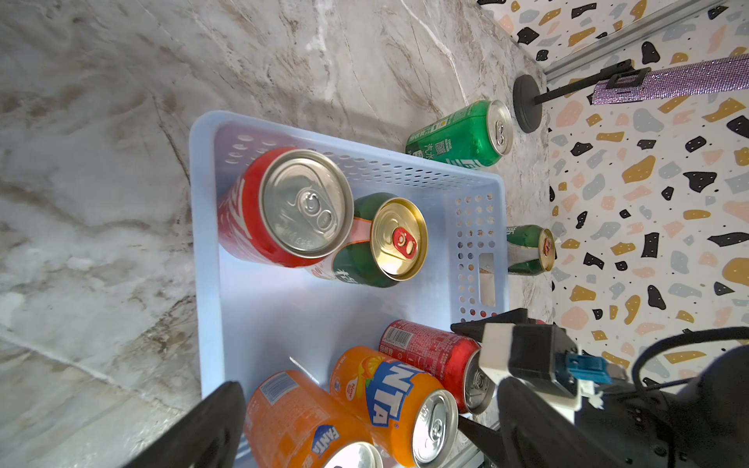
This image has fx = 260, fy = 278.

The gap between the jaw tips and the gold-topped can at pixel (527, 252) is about thirty-one centimetres.
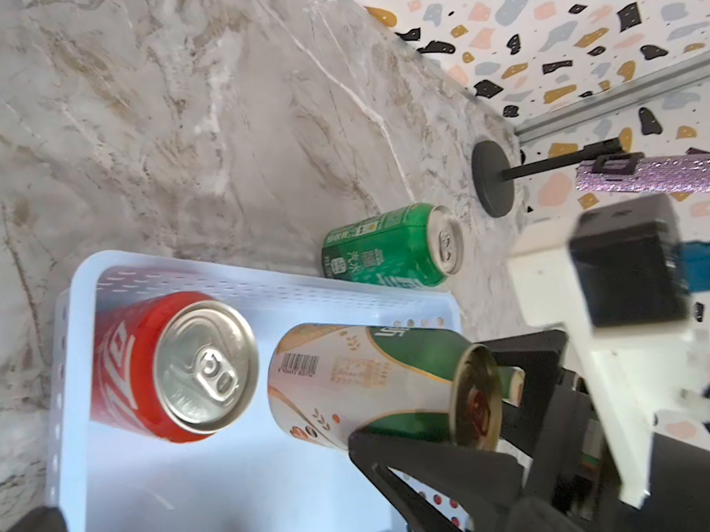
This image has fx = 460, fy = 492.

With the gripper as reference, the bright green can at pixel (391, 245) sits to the right.
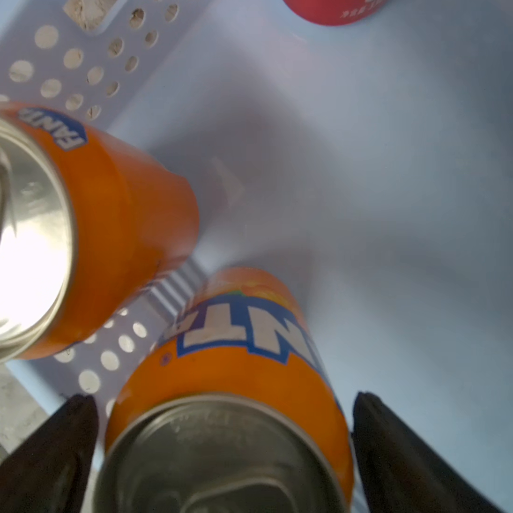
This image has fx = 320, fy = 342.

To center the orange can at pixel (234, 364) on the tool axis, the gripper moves zero centimetres right and three centimetres up.
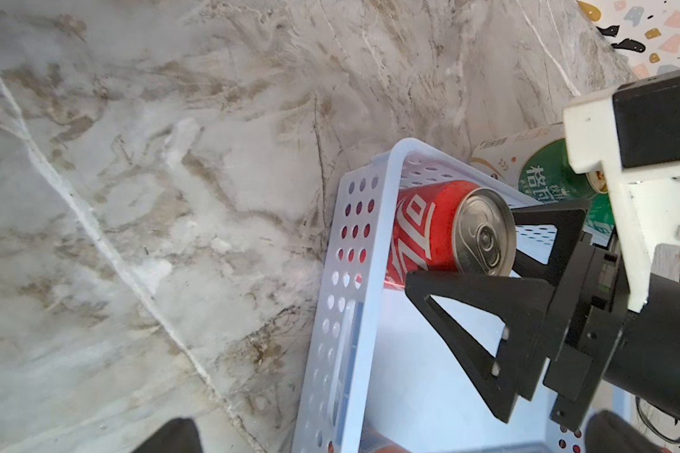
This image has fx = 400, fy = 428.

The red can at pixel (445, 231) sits twelve centimetres from the gripper's fingertips.
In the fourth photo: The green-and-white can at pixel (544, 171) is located twenty-seven centimetres from the end effector's fingertips.
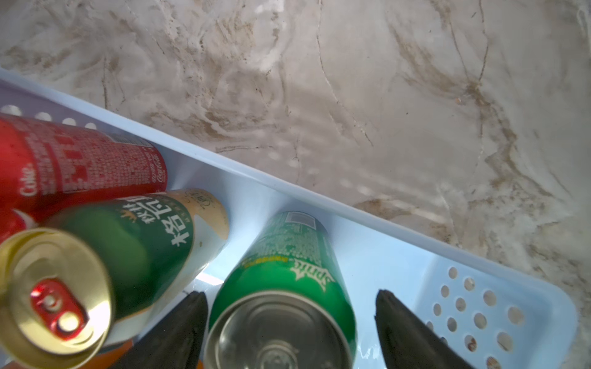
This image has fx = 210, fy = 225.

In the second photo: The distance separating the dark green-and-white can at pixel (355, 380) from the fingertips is thirteen centimetres.
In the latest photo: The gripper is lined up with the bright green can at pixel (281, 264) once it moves zero centimetres left and two centimetres up.
